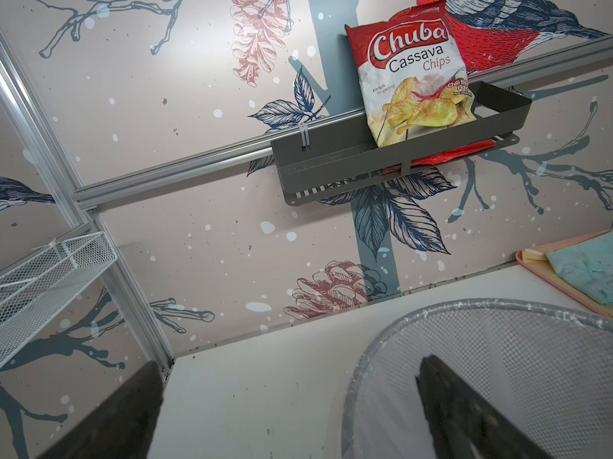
how far past point (290, 108) is point (435, 171), depth-wise
I need it in centimetres. Leave out the unit.
Answer: 9.6
Between point (29, 349) and point (539, 62), which is at greater depth?
Answer: point (539, 62)
For point (417, 17) and point (124, 402), whose distance to the camera is larger?
Answer: point (417, 17)
